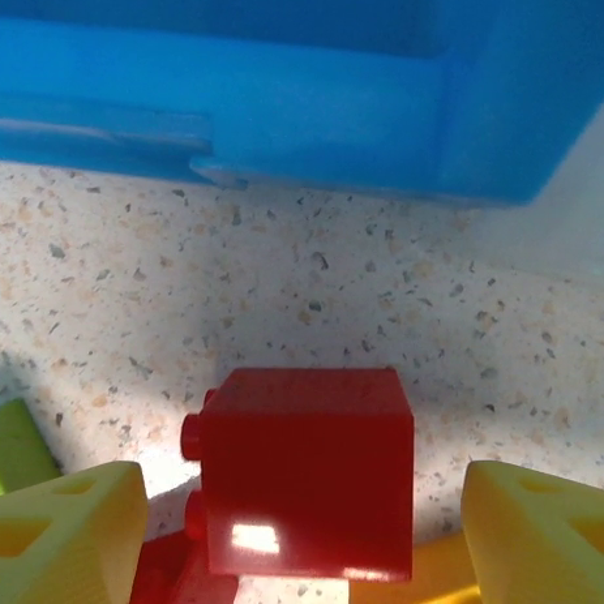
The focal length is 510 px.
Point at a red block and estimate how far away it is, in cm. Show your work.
Position in the image: (303, 450)
Opposite edges: (202, 474), (412, 474)
Apparent span = 412 - 202 = 210 px
Actual span ≈ 3.8 cm
Depth = focal length × actual span / apparent span = 510 × 3.8 / 210 = 9.2 cm
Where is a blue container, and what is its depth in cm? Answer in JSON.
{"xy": [416, 88], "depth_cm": 5.7}
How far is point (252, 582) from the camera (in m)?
0.13
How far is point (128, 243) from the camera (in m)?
0.12
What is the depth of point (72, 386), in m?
0.13
